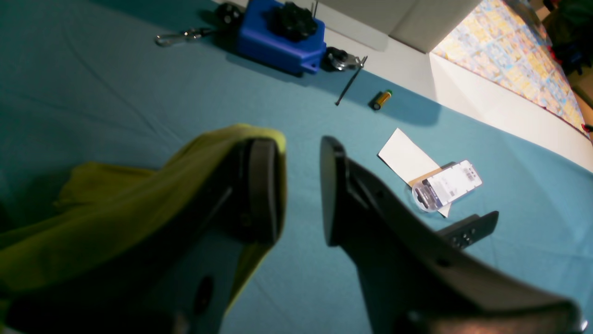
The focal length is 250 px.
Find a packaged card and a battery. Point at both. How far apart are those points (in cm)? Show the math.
Packaged card: at (447, 186), depth ≈ 37.9 cm
Battery: at (381, 99), depth ≈ 41.1 cm
Offset in the image plane ≈ 16.4 cm
Depth offset = 41.1 − 37.9 = 3.2 cm
Total distance = √(offset in the image plane² + depth offset²) = √(16.4² + 3.2²) = 16.7 cm
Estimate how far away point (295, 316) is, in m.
0.255
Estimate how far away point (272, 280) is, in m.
0.261
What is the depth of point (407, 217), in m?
0.068
